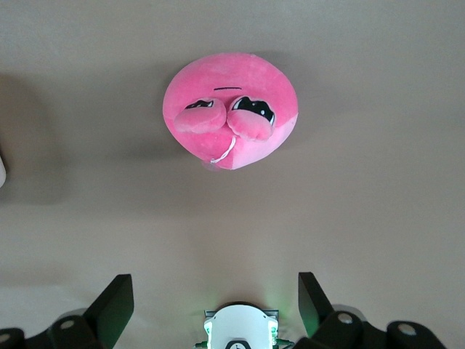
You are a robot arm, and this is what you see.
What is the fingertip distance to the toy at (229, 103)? About 22.4 cm
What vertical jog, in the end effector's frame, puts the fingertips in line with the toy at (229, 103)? 12.5 cm up
